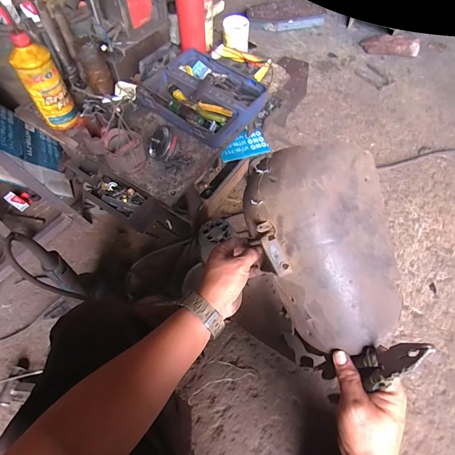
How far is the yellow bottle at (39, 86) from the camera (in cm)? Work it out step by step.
Edges: (13, 31), (72, 127)
Actual size: about 27.1 cm
Size in the image = sqrt((72 - 13)^2 + (127 - 31)^2) = 113 px
Focal length: about 300 px
Distance = focal length * actual size / size in the image = 300 * 27.1 / 113 = 71.9 cm
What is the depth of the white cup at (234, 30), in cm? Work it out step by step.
Edges: (239, 14), (239, 51)
Actual size: about 11.7 cm
Size in the image = 51 - 14 = 37 px
Distance = focal length * actual size / size in the image = 300 * 11.7 / 37 = 94.9 cm
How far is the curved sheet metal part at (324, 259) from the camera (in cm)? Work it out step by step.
Edges: (308, 144), (350, 354)
Actual size: about 28.4 cm
Size in the image = sqrt((350 - 308)^2 + (354 - 144)^2) = 214 px
Distance = focal length * actual size / size in the image = 300 * 28.4 / 214 = 39.8 cm
